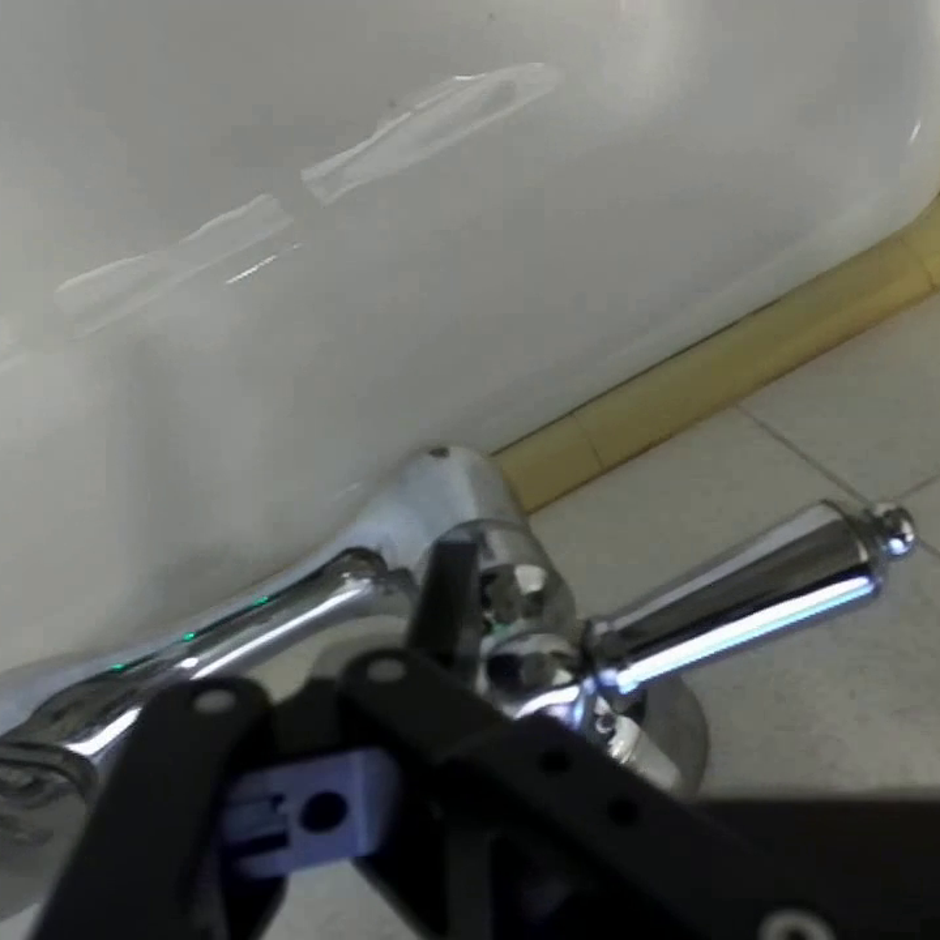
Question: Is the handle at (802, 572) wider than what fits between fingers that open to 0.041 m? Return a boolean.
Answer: false

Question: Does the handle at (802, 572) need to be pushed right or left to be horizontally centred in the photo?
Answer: left

